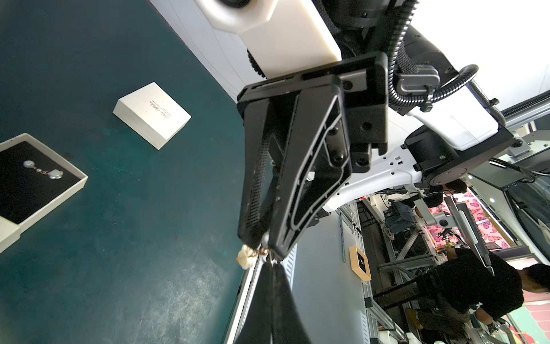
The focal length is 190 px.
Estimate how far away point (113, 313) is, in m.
0.226
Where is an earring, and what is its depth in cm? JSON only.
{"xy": [54, 175], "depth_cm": 22.6}
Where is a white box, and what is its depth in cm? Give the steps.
Pixel: (147, 110)
Edges: (134, 130), (167, 94)
Size in pixels = √((167 − 134)² + (130 − 94)²) = 49 px
Real size ≈ 9.4 cm
Distance = focal length × real size / size in pixels = 190 × 9.4 / 49 = 36.4 cm
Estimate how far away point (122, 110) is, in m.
0.323
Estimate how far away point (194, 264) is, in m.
0.317
